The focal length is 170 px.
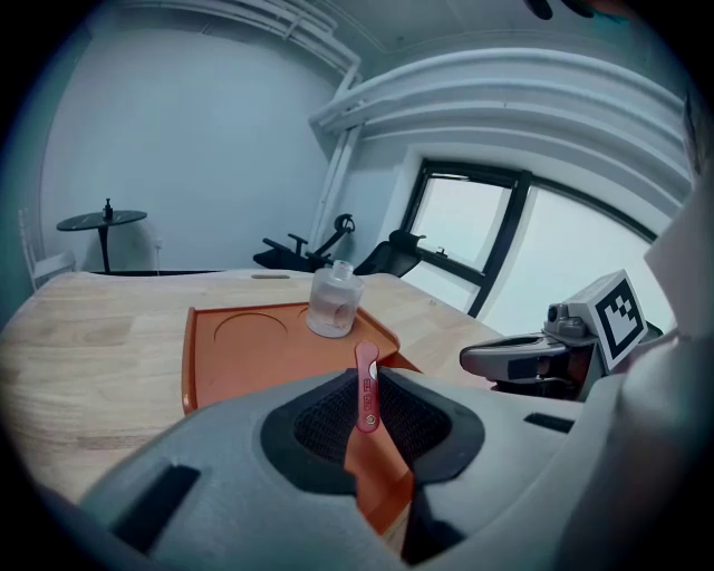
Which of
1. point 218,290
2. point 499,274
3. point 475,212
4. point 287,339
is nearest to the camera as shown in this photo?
point 287,339

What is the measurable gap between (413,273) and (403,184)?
2.666 feet

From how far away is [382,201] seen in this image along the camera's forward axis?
1.40 m

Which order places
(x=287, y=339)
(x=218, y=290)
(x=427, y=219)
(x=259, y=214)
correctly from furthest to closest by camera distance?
(x=259, y=214) → (x=427, y=219) → (x=218, y=290) → (x=287, y=339)

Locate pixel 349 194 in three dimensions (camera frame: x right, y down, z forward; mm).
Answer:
(-124, -996, 1699)

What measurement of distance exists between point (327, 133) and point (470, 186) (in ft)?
5.54

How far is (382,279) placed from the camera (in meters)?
0.82

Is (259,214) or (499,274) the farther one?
(259,214)

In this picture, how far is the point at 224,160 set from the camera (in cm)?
110.0

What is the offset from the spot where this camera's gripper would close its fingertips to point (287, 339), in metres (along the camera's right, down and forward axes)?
(-0.092, 0.007, 0.068)

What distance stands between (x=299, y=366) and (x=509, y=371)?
0.20 meters

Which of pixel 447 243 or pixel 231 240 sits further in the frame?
pixel 231 240

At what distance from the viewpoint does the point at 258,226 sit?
1633mm

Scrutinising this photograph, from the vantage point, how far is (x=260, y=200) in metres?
1.52

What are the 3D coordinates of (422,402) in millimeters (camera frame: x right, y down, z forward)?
(27, 52, 64)

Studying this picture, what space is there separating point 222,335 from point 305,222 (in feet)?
6.79

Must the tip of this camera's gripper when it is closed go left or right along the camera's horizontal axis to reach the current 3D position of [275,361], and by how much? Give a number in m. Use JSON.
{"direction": "left", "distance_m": 0.091}

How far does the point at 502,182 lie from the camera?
0.92m

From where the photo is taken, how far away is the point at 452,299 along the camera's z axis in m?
1.29

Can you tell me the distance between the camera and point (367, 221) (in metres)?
1.52

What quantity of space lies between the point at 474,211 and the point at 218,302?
160.5 cm

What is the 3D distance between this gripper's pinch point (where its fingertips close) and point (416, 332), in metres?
0.35

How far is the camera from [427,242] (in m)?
1.45

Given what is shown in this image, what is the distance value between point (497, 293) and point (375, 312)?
113.4 centimetres

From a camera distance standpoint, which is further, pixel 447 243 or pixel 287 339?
pixel 447 243

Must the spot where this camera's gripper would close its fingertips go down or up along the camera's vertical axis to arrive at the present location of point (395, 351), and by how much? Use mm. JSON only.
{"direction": "down", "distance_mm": 37}

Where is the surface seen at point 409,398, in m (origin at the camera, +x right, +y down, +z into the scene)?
(0.023, 0.054, 0.070)
